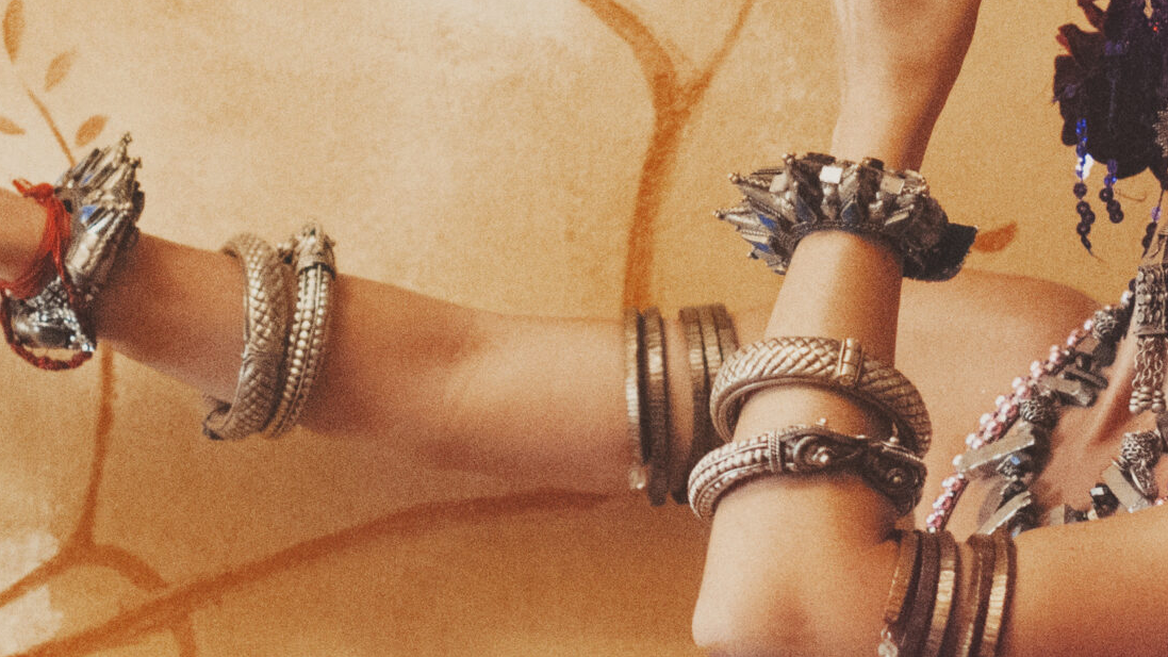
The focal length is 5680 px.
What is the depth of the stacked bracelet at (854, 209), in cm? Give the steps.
Endpoints: (718, 212), (974, 227)
Actual size ≈ 10.0 cm
Apparent size = √((974 - 718)² + (227 - 212)²) = 256 px
Distance from the camera = focal length × actual size / apparent size = 5680 × 10.0 / 256 = 221.9 cm
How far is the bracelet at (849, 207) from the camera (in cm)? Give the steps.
Endpoints: (719, 215), (974, 227)
Actual size ≈ 10.0 cm
Apparent size = √((974 - 719)² + (227 - 215)²) = 255 px
Distance from the camera = focal length × actual size / apparent size = 5680 × 10.0 / 255 = 222.7 cm
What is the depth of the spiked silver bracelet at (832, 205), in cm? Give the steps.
Endpoints: (718, 214), (975, 227)
Actual size ≈ 10.0 cm
Apparent size = √((975 - 718)² + (227 - 214)²) = 257 px
Distance from the camera = focal length × actual size / apparent size = 5680 × 10.0 / 257 = 221.0 cm
